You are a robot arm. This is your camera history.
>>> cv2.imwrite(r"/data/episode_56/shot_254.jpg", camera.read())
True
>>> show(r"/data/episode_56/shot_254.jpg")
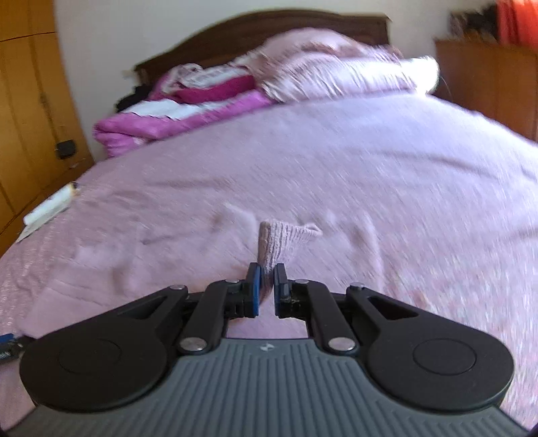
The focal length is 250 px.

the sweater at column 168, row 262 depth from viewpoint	11.0 in.
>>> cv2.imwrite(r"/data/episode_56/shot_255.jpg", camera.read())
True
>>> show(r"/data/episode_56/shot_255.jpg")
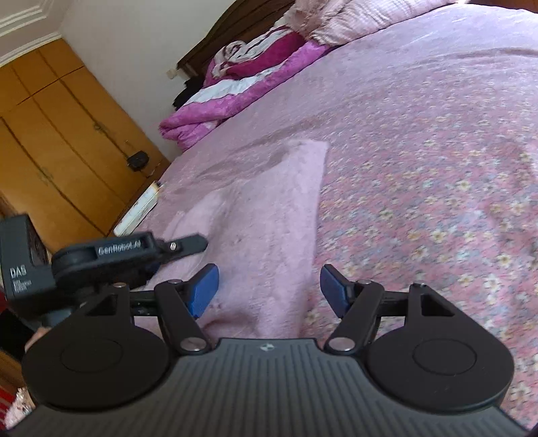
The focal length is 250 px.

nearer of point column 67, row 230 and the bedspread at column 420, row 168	The bedspread at column 420, row 168.
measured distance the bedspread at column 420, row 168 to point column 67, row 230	89.1 in.
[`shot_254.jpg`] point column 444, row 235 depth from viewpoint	8.8 in.
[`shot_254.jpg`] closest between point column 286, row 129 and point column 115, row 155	Point column 286, row 129.
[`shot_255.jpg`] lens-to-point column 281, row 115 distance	22.3 in.
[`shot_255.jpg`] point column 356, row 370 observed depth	1.8 in.
